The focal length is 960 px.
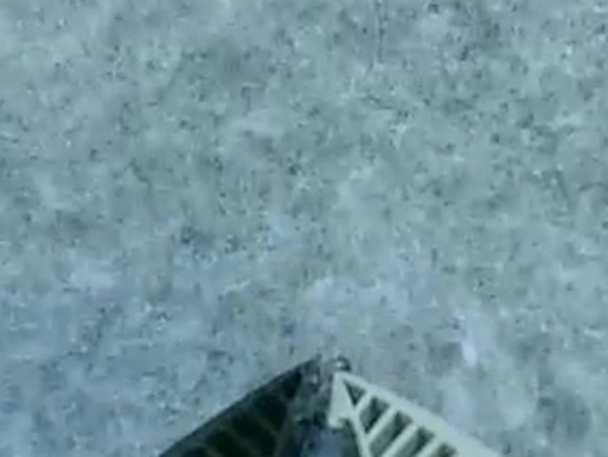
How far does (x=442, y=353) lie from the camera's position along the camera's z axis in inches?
5.18

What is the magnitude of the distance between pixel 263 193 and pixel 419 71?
2.8cm

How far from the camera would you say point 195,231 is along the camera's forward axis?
0.139 metres

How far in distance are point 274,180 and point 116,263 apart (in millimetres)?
26

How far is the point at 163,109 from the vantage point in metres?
0.141

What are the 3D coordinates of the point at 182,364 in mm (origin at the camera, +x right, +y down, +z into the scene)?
(-17, 19, 137)

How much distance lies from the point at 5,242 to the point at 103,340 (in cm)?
2.0

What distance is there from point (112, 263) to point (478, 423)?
57 millimetres

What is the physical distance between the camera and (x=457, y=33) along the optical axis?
0.443 ft

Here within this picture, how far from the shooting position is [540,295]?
0.130 m

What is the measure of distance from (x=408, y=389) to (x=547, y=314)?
2.2 cm

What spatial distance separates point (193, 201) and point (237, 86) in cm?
1.8

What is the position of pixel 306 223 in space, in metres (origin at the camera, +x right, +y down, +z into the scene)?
(0.000, -0.001, 0.136)

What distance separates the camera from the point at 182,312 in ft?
0.453

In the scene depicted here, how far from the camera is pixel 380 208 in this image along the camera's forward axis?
0.442 ft

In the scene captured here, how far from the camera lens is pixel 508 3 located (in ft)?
0.440

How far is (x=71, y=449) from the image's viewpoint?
13.9 cm

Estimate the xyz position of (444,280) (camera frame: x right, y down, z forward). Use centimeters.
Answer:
(2.0, 0.7, 13.2)
